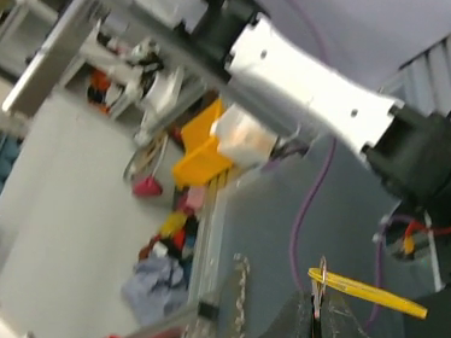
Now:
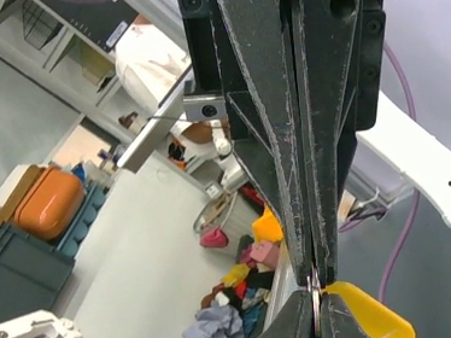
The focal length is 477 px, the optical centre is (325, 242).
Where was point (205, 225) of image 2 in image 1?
[136, 173]
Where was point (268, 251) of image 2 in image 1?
[202, 197]
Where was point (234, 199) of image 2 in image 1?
[165, 144]
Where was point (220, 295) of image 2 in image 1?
[157, 246]
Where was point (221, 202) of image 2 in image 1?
[151, 148]
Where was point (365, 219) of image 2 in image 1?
[289, 157]
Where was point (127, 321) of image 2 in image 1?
[58, 280]
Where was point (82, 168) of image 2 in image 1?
out of view
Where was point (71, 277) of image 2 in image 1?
out of view
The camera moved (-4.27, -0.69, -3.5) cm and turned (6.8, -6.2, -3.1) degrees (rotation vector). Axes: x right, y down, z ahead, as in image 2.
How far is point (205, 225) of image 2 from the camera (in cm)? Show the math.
Match in image 1: (136, 173)
Lens distortion: small
Without the rotation = (136, 173) rotated by (-6.8, 6.2, 3.1) degrees = (197, 223)
Disparity in x = 197 - 205 = -8 px, too small to triangulate
Depth by eye ≈ 293.7 cm
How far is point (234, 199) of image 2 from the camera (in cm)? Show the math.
Match in image 1: (165, 144)
Lens distortion: small
Without the rotation = (165, 144) rotated by (-6.8, 6.2, 3.1) degrees = (227, 197)
Disparity in x = 227 - 234 = -7 px, too small to triangulate
Depth by eye ≈ 279.6 cm
